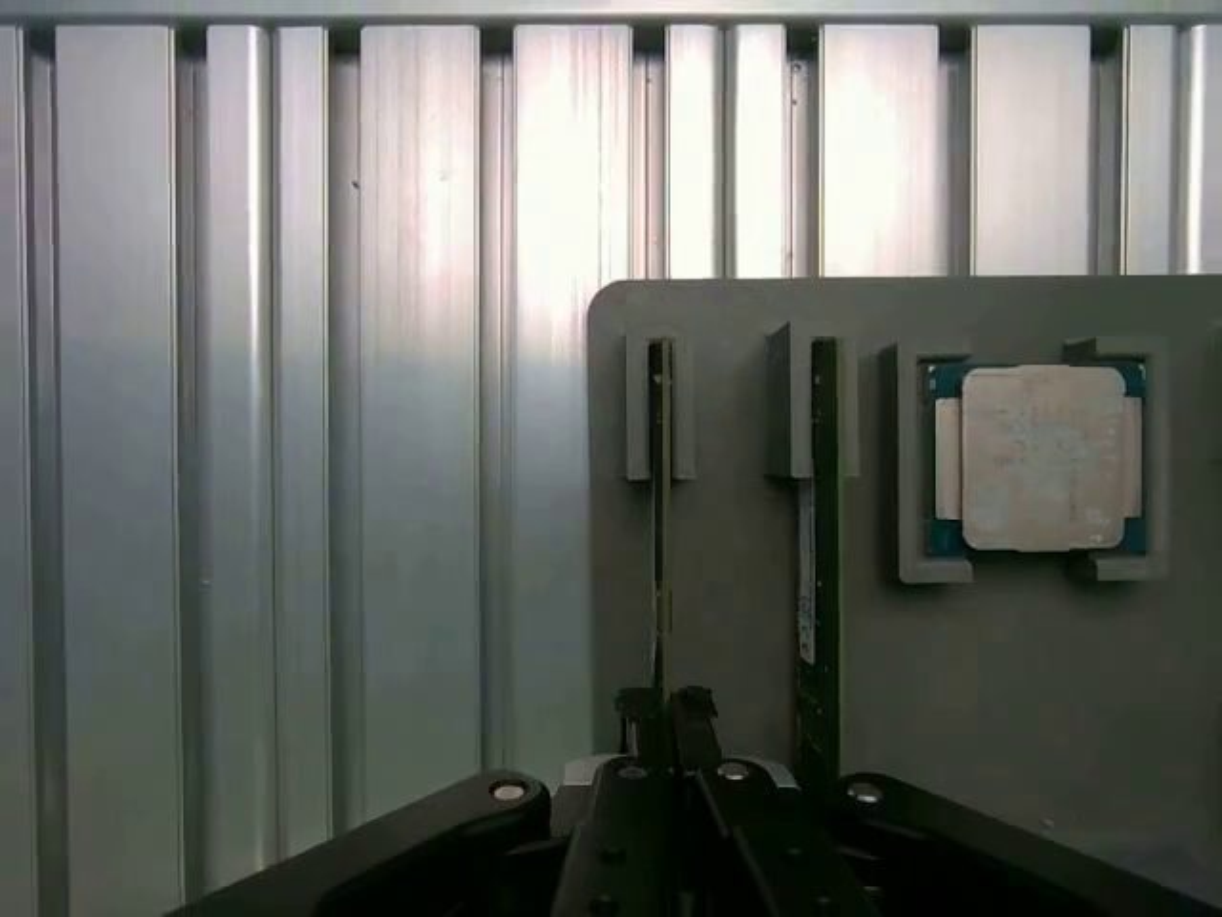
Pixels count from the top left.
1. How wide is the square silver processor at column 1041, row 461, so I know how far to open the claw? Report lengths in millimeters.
Approximately 40 mm
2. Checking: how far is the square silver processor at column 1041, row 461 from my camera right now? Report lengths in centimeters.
Approximately 17.4 cm
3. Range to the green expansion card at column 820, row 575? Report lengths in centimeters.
Approximately 16.9 cm
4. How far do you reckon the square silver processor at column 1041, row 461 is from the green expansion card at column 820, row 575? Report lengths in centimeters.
Approximately 5.9 cm
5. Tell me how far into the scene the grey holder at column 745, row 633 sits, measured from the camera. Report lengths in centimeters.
Approximately 18.8 cm
